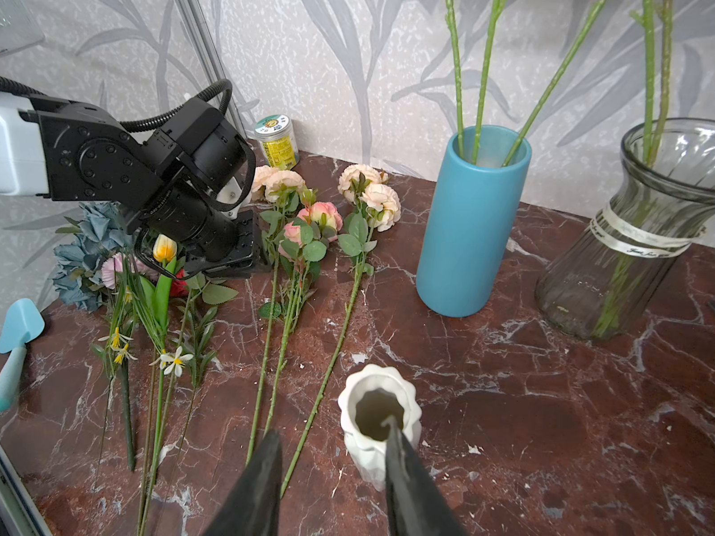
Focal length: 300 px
Query: What's the z-distance of the white vase at (x=361, y=452) from the camera?
Result: 204 mm.
Query: What's the z-distance of the spot at pixel (x=267, y=312) from the camera?
Result: 454 mm.
Query: What's the z-distance of the spot at pixel (x=442, y=241) from the camera?
Result: 346 mm.
